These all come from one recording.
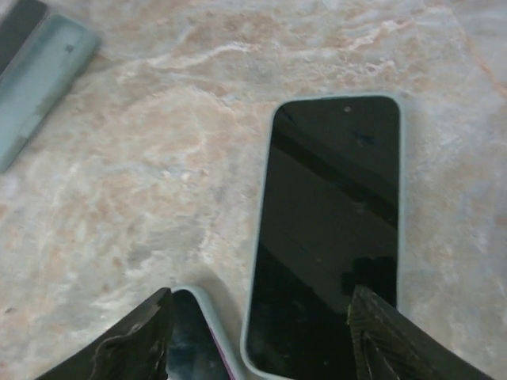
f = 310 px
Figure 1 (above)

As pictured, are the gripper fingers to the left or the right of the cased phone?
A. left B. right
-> A
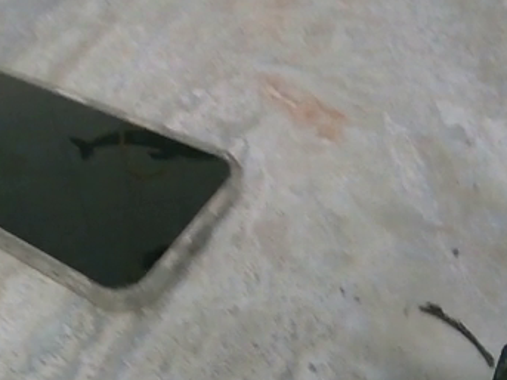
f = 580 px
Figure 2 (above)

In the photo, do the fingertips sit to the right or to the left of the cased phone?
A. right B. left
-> A
